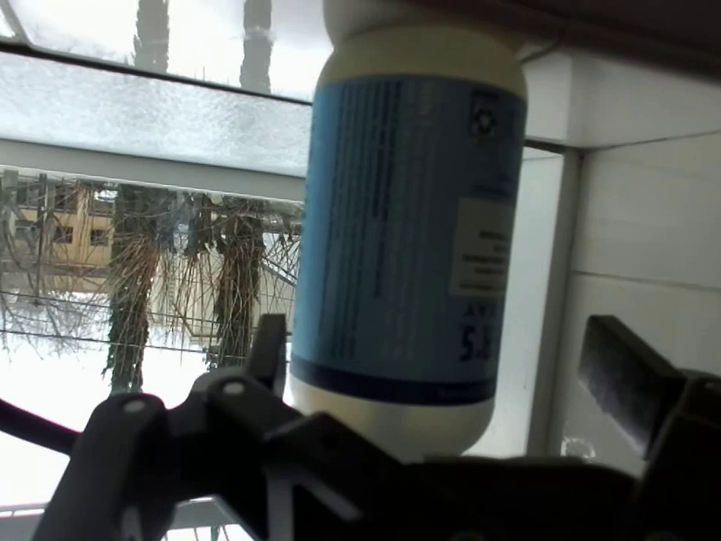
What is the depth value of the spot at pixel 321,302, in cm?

approximately 15.7 centimeters

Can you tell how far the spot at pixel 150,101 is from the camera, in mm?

approximately 266 millimeters

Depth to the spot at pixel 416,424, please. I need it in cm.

approximately 15.4 centimeters

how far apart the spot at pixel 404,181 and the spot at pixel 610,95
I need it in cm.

approximately 10.9 centimeters

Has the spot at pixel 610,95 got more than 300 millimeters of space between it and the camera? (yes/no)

no

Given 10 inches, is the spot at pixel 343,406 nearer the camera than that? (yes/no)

yes

